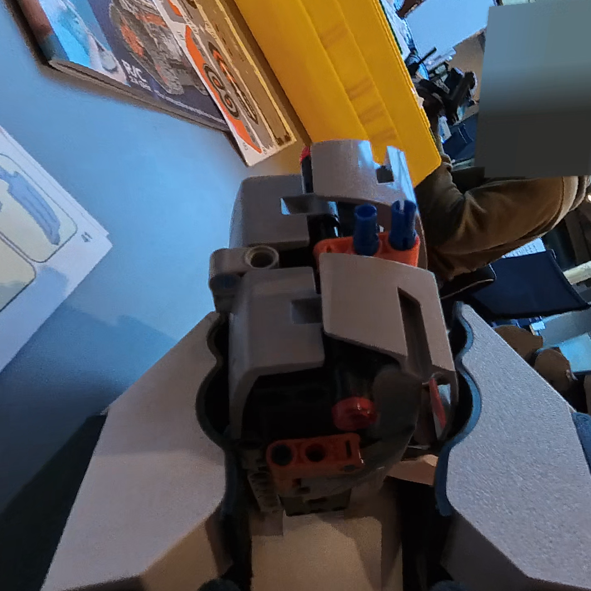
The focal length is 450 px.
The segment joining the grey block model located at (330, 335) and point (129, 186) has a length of 14.0cm.
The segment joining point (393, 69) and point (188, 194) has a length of 27.0cm.
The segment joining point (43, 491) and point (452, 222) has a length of 108.1cm.
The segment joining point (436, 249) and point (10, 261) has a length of 106.5cm.
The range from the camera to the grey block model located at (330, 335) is 7.7cm.
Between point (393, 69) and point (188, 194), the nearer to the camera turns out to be point (188, 194).
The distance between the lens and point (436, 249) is 109.7cm.
